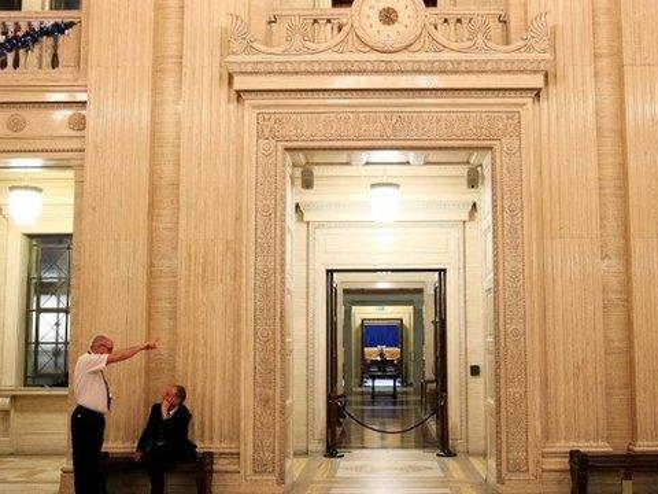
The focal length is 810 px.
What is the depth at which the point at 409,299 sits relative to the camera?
25.1 m

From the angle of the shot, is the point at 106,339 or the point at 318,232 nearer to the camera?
the point at 106,339

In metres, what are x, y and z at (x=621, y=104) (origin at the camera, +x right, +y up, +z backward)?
(2.90, 1.41, -7.85)

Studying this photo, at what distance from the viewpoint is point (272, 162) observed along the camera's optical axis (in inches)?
315

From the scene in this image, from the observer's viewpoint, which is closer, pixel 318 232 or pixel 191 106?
pixel 191 106

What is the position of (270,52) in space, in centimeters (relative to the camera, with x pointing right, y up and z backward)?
(-57, 191, -797)

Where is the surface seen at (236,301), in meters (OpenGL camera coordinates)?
(-0.89, -0.52, -7.86)

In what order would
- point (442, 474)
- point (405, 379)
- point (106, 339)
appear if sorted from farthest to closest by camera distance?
point (405, 379) → point (442, 474) → point (106, 339)

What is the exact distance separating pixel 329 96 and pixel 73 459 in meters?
4.10

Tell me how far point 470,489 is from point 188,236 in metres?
3.80

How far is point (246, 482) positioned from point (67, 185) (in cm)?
559

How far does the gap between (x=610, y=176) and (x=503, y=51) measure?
1.62 meters

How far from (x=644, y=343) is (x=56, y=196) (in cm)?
799

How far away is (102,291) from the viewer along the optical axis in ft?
25.8

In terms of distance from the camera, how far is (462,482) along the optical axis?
852cm

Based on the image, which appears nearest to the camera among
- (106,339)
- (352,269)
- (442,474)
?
(106,339)

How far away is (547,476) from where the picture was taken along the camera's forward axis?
7.50 metres

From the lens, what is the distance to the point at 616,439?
758 cm

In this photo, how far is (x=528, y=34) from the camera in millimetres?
7822

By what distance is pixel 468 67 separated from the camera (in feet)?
25.8

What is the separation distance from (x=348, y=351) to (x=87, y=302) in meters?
17.8

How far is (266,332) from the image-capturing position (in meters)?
7.83

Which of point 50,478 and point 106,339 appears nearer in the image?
point 106,339
